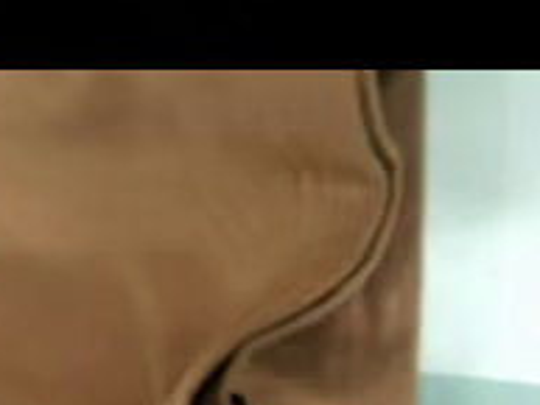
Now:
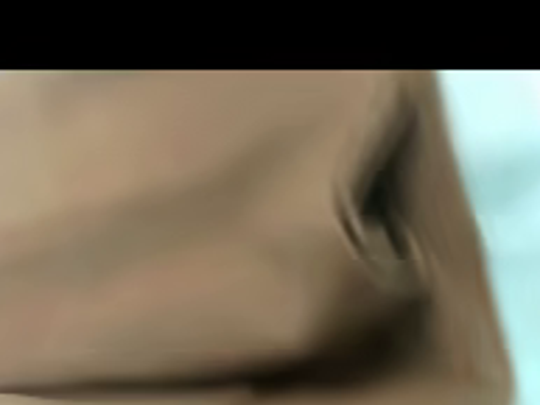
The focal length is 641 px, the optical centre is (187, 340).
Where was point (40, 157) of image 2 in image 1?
out of view
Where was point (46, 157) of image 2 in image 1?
out of view
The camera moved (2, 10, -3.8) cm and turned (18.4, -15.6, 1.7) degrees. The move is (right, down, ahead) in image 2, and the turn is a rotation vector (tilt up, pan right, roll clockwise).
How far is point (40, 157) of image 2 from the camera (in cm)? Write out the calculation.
Match in image 1: out of view, so can't triangulate
Depth by eye ≈ 29.5 cm
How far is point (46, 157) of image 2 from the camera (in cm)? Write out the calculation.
Match in image 1: out of view, so can't triangulate
Depth by eye ≈ 29.2 cm
